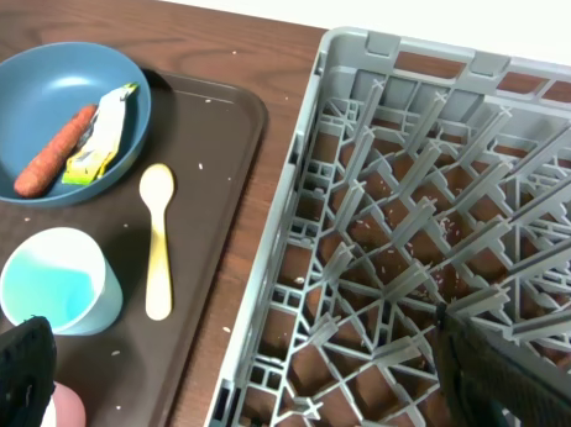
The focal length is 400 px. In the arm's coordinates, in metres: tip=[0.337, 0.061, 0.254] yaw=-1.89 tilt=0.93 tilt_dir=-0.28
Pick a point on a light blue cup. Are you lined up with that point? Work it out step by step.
Light blue cup: at (59, 284)
Where the gripper would land if lowered vertically: (250, 401)
Error right in the picture ≈ -0.155 m
Error up in the picture ≈ 0.083 m
Picture right, in the arm's axes = (cos(yaw), sin(yaw)) = (cos(-1.89), sin(-1.89)) = (-0.314, -0.949)
Picture up, in the arm's axes = (-sin(yaw), cos(yaw)) = (0.949, -0.314)
Move = error right × picture right + error up × picture up = -0.155 × (-0.314, -0.949) + 0.083 × (0.949, -0.314) = (0.127, 0.121) m
New position = tip + move = (0.337, 0.061) + (0.127, 0.121) = (0.464, 0.182) m
Length of the move = √(0.127² + 0.121²) = 0.175 m
Lined up (within 0.02 m)? 0.175 ≥ 0.02, so no
